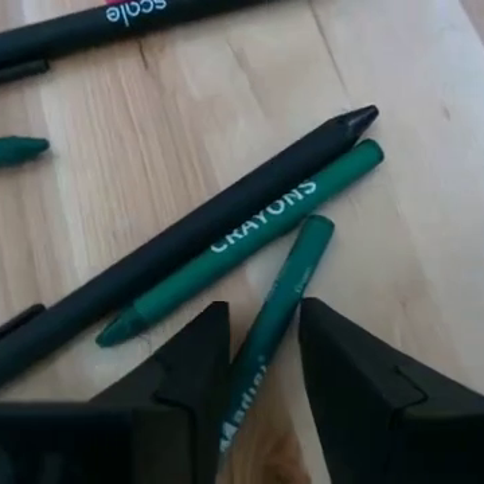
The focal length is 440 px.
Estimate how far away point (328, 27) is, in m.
0.129
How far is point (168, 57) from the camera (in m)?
0.131
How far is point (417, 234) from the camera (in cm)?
11.4
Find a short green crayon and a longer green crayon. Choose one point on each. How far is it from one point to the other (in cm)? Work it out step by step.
Short green crayon: pixel (277, 312), depth ≈ 10.7 cm
Longer green crayon: pixel (245, 245), depth ≈ 11.1 cm
Gap in the image plane ≈ 1.8 cm
Depth gap = 11.1 - 10.7 = 0.4 cm
Straight-line distance = √(gap in the image plane² + depth gap²) = √(1.8² + 0.4²) = 1.8 cm
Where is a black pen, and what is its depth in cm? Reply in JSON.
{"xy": [159, 256], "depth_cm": 11.1}
